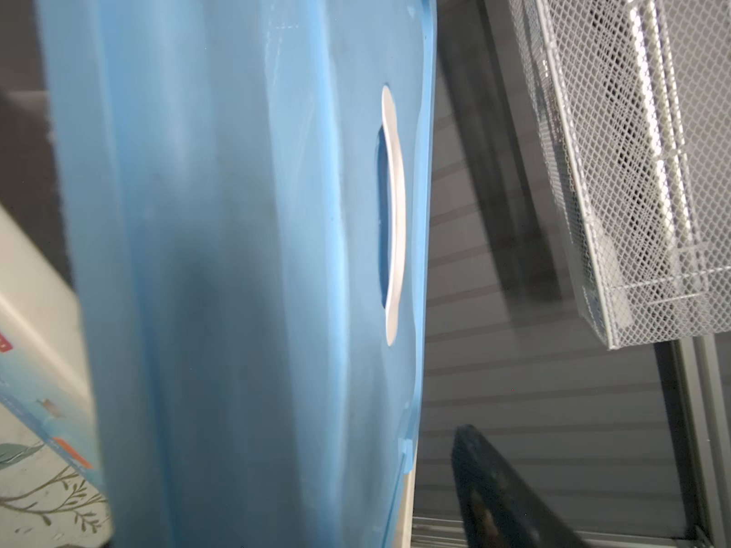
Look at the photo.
> I need the actual distance from the spot at pixel (499, 266) to the spot at pixel (697, 403), not the on-screen one. Measure in meters. Round it.
0.27 meters.
> Answer this for the image: the spot at pixel (697, 403) closer to the camera than the spot at pixel (461, 412)? True or false?
True.
> From this vantage point, how far off is the spot at pixel (63, 492), in meters? Round it.
0.19 meters.
> Let me know how far beyond the spot at pixel (638, 313) the spot at pixel (534, 408) sits along the viewing direction. Measure in meters. Round it.
0.20 meters.
> What's the camera's distance to the spot at pixel (436, 348), in meters? Round it.
0.51 meters.
> Judging from the image, how far is the spot at pixel (436, 348) from the spot at pixel (461, 412), in meters? Round it.
0.12 meters.
> Tell me if the spot at pixel (499, 266) is nearer to the camera than 0.3 meters. True or false?
False.
